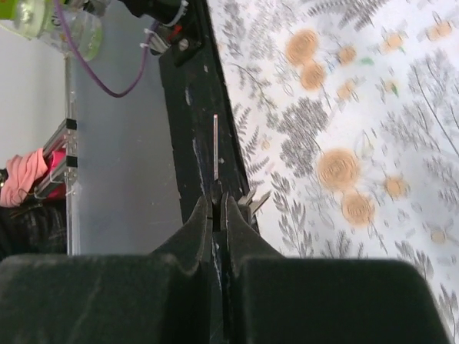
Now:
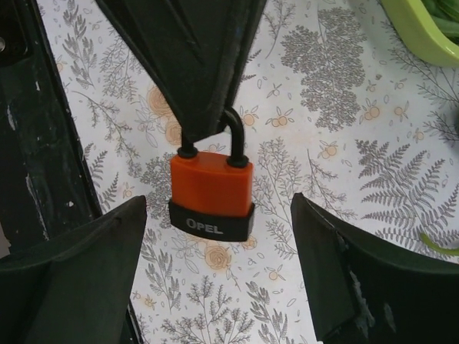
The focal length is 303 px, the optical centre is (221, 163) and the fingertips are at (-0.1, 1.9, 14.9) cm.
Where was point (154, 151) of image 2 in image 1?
[291, 99]
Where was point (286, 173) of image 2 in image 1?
[452, 96]
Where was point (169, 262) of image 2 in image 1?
[302, 213]
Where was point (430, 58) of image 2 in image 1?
out of view
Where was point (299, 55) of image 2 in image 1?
out of view
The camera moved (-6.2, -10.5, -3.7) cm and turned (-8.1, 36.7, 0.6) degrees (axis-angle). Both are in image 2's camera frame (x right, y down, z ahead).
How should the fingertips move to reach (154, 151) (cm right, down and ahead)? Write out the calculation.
Match in image 1: (291, 99)
Lens distortion: small
With the camera's turn undone = (291, 99) rotated by (8.1, -36.7, -0.6) degrees = (85, 45)
Disparity in y = 45 − 151 = -106 px
Pixels from centre = 45 − 163 = -118 px
Depth = (focal length × move down − pixels from centre × move ahead) ÷ disparity = (303 × (-10.5) − (-118) × (-3.7)) ÷ (-106) = (-3181.5 − 436.6) ÷ (-106) = -3618.1 ÷ (-106) = 34.1 cm
Right of the camera = (x − centre x) × depth ÷ focal length = (154 − 221) × 34.1 ÷ 303 = -7.5 cm
Down from the camera = (y − centre y) × depth ÷ focal length = (151 − 163) × 34.1 ÷ 303 = -1.4 cm
From the fingertips = (right, down, depth) − fingertips = (-7.5, -1.4, 34.1) − (-0.1, 1.9, 14.9) = (-7.4, -3.3, 19.2) cm
Is that point where the fingertips would close? no
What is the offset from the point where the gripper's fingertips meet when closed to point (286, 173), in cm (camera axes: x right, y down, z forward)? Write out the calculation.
Match in image 1: (452, 96)
Lens distortion: small
With the camera's turn undone = (452, 96) rotated by (8.1, -36.7, -0.6) degrees = (227, 66)
Disparity in y = 66 − 173 = -107 px
Pixels from centre = 66 − 163 = -97 px
Depth = (focal length × move down − pixels from centre × move ahead) ÷ disparity = (303 × (-10.5) − (-97) × (-3.7)) ÷ (-107) = (-3181.5 − 358.9) ÷ (-107) = -3540.4 ÷ (-107) = 33.1 cm
Right of the camera = (x − centre x) × depth ÷ focal length = (286 − 221) × 33.1 ÷ 303 = 7.1 cm
Down from the camera = (y − centre y) × depth ÷ focal length = (173 − 163) × 33.1 ÷ 303 = 1.1 cm
From the fingertips = (right, down, depth) − fingertips = (7.1, 1.1, 33.1) − (-0.1, 1.9, 14.9) = (7.2, -0.8, 18.2) cm
Is that point where the fingertips would close? no
